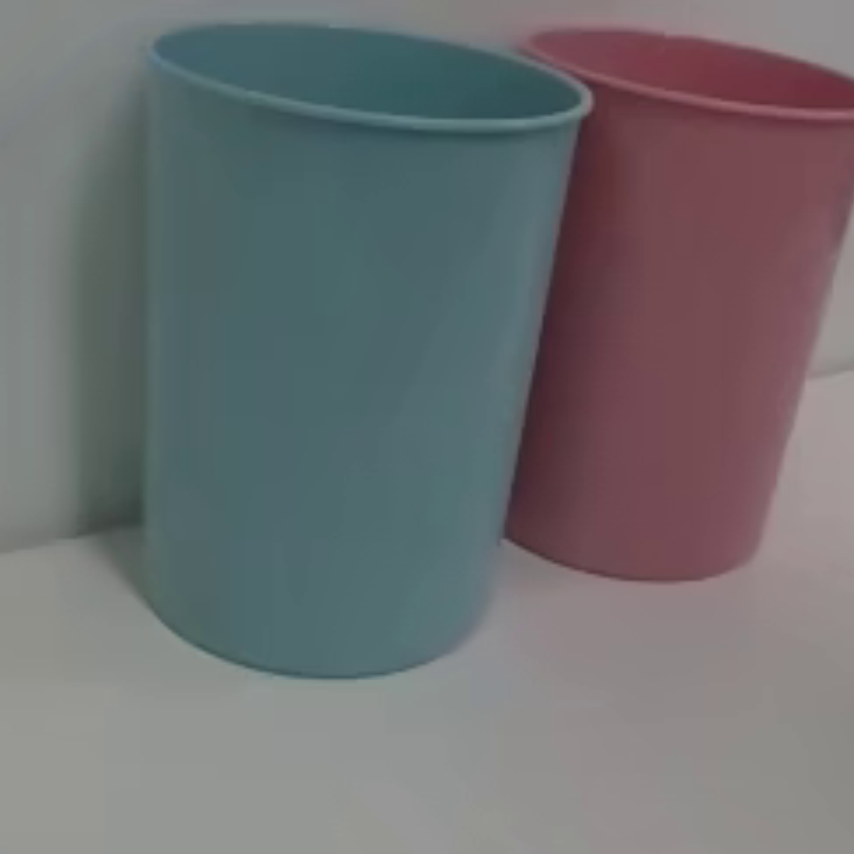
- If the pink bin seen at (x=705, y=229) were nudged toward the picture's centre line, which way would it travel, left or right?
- left
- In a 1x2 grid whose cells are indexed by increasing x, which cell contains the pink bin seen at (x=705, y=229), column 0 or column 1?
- column 1
